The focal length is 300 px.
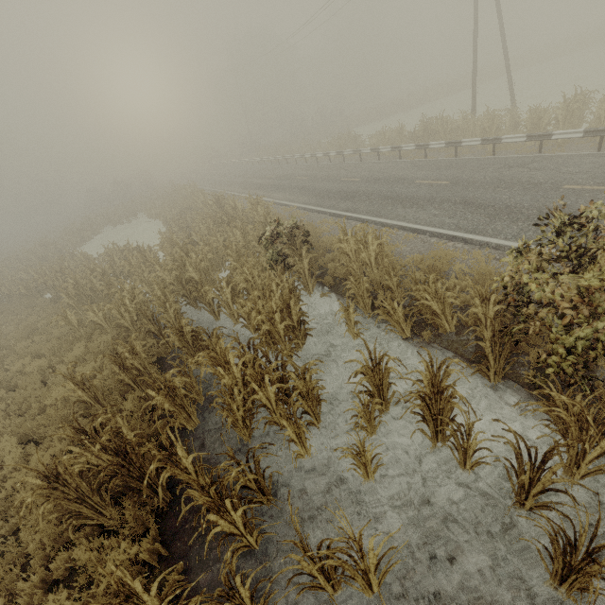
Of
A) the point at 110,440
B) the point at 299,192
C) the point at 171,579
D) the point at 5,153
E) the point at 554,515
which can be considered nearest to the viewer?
the point at 554,515

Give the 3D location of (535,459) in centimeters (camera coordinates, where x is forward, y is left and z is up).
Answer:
(331, -255, -172)

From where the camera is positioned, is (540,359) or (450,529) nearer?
(450,529)

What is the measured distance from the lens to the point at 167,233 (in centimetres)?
1992

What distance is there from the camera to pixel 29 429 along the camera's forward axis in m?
7.48

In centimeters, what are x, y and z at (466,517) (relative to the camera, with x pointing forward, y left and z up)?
(411, -223, -292)

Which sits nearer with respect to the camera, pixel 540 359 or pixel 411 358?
pixel 540 359

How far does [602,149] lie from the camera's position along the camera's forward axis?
11.6 m

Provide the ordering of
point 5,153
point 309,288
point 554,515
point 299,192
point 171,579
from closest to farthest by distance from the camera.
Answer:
point 554,515
point 171,579
point 309,288
point 299,192
point 5,153

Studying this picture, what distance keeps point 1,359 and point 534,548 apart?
646 inches

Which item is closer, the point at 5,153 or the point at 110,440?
the point at 110,440

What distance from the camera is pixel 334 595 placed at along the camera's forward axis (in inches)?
150

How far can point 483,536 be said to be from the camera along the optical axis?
3898 mm

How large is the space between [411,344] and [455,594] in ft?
13.7

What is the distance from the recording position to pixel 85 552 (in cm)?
471

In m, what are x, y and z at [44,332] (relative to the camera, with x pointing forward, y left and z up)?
(12.41, 10.57, -1.22)

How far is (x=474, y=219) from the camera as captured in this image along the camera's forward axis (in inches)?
380

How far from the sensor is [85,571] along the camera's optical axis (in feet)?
15.7
